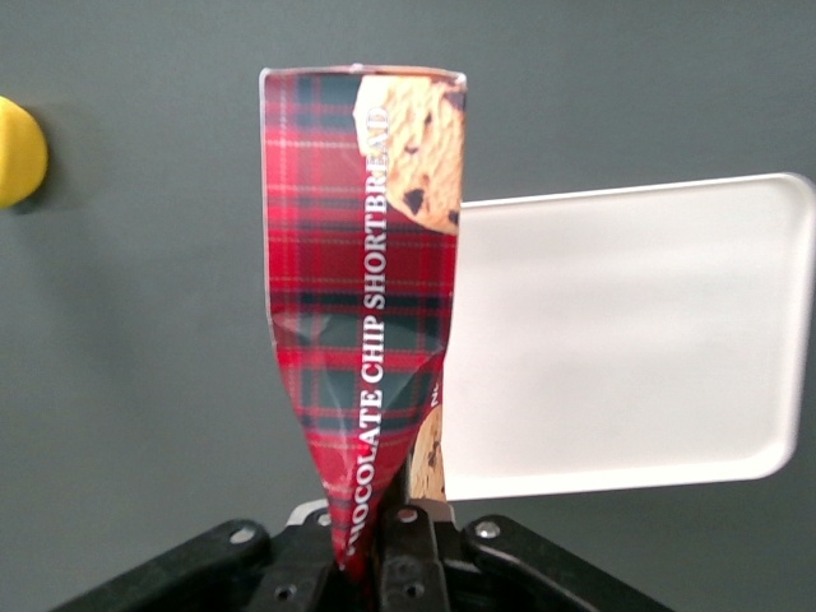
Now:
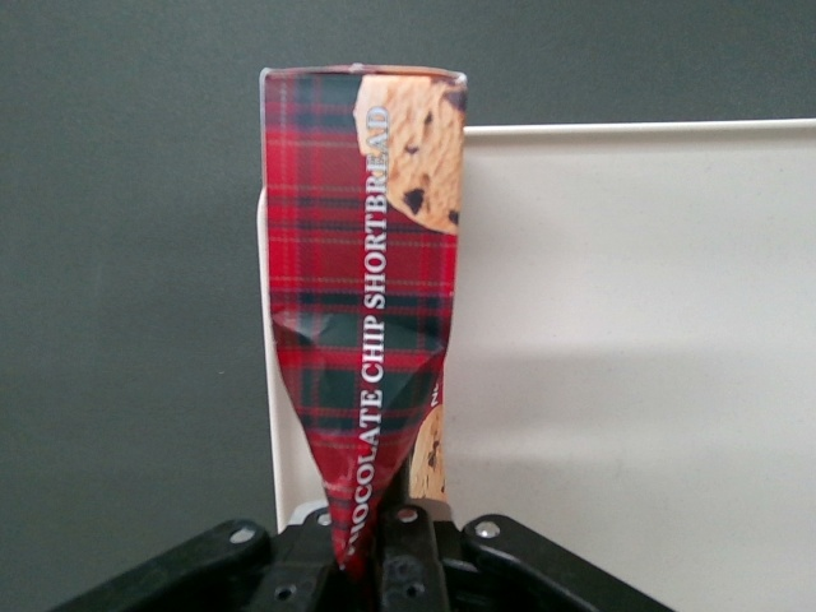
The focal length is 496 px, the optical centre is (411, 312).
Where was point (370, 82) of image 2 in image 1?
moved
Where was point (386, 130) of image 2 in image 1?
moved
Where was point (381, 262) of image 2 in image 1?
moved
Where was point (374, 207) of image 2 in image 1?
moved
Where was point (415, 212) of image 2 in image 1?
moved
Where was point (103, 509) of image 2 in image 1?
[264, 392]
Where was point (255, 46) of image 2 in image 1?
hidden
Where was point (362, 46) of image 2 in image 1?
hidden
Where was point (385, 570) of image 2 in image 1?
on the gripper
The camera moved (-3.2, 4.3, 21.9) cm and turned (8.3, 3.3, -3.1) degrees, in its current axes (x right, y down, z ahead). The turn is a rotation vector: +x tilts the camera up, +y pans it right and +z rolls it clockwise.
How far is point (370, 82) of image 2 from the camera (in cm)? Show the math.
In image 1: it moved, so can't triangulate
Estimated depth: about 9.5 cm
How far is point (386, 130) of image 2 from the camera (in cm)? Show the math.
In image 1: it moved, so can't triangulate
Estimated depth: about 9.6 cm
